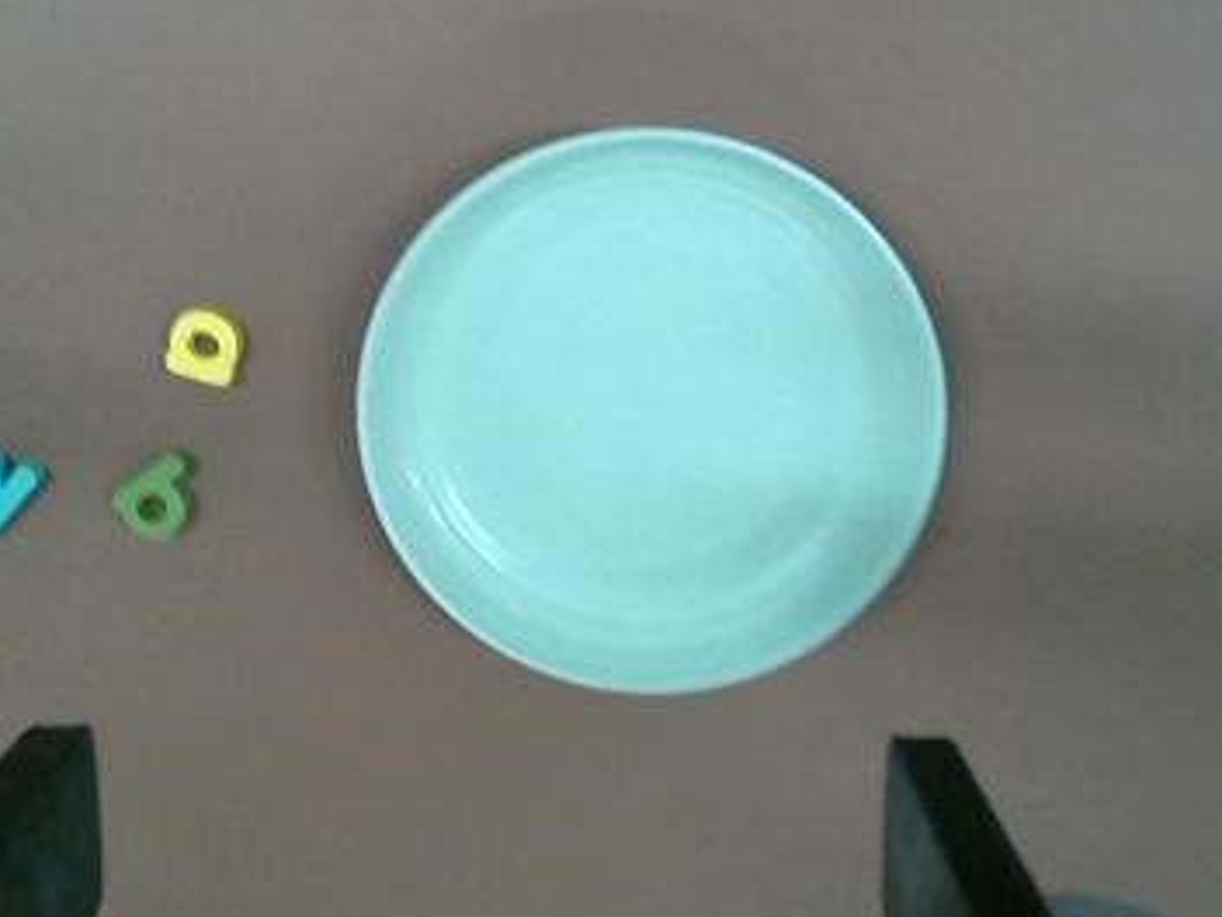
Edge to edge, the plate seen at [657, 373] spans 0.197 metres.
